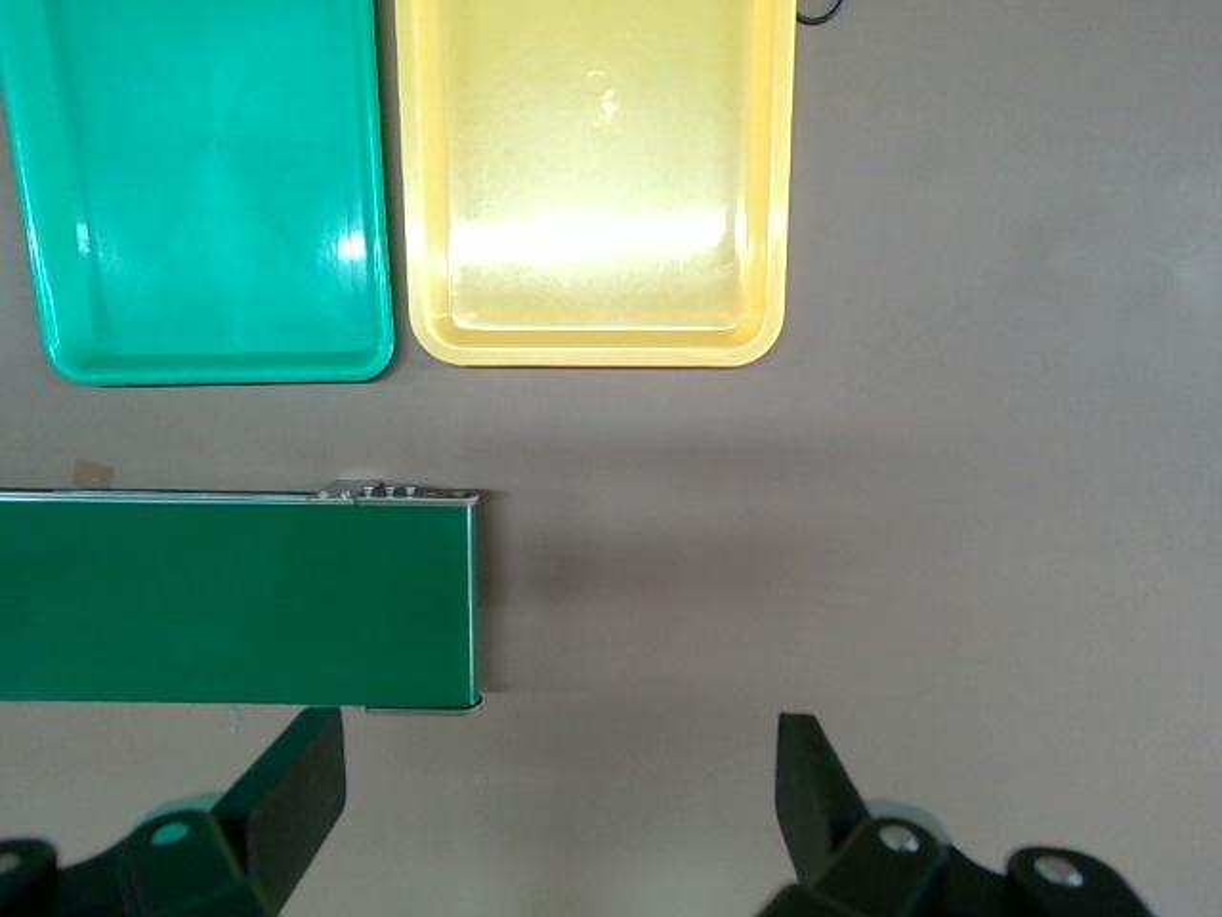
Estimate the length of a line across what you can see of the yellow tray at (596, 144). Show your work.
Real size ≈ 26.3 cm
Edges: (405, 183), (787, 183)
Apparent size = 787 - 405 = 382 px
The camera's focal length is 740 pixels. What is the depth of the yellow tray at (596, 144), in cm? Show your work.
Distance = focal length · real size / apparent size = 740 · 26.3 / 382 = 50.9 cm
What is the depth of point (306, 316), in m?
0.55
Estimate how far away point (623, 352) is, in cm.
53.0
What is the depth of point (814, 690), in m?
0.60
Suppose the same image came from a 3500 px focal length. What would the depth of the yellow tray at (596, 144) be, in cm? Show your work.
Distance = focal length · real size / apparent size = 3500 · 26.3 / 382 = 241.0 cm
